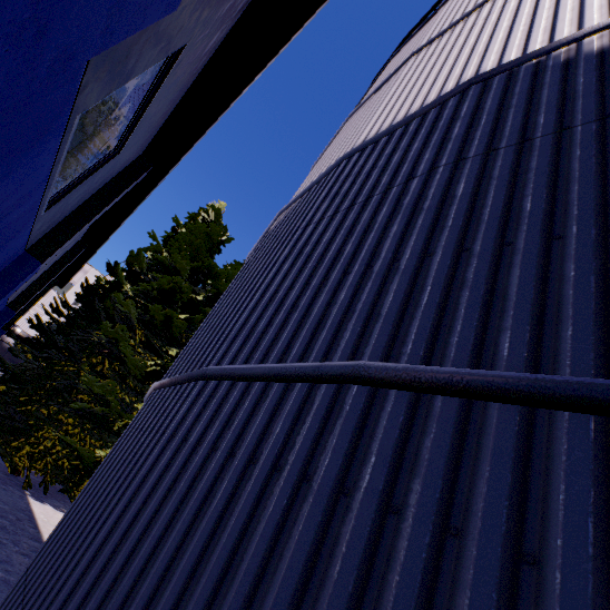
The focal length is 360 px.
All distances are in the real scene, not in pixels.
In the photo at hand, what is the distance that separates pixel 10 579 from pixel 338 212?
6.78m

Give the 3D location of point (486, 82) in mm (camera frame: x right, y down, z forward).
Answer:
(1541, -1885, 3178)

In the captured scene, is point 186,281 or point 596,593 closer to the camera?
point 596,593

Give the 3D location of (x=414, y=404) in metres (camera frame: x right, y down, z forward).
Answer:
(0.42, 0.39, 1.40)

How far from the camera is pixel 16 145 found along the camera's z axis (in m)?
3.98

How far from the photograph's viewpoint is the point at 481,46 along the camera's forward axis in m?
3.96

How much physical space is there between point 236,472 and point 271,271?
2011 millimetres

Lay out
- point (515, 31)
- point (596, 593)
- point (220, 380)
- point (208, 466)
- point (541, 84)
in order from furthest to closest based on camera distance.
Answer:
point (515, 31) > point (541, 84) > point (220, 380) > point (208, 466) > point (596, 593)

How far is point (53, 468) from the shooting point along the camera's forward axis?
39.3 feet

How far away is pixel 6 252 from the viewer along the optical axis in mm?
7711

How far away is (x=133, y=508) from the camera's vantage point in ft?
6.69

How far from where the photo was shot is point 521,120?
2463 millimetres

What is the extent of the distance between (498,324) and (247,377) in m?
1.41

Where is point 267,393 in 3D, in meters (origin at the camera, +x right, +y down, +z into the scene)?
(-0.22, 0.50, 1.99)

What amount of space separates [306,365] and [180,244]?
15051mm

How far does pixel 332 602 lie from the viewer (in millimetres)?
1066

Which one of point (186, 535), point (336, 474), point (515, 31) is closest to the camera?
point (336, 474)

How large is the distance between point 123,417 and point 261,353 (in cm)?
1283

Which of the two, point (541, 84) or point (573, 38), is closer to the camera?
point (541, 84)

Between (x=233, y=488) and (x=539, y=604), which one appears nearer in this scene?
(x=539, y=604)

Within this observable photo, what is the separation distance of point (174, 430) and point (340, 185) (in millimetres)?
2827

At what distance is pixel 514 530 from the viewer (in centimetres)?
99

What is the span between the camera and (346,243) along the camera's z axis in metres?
2.70
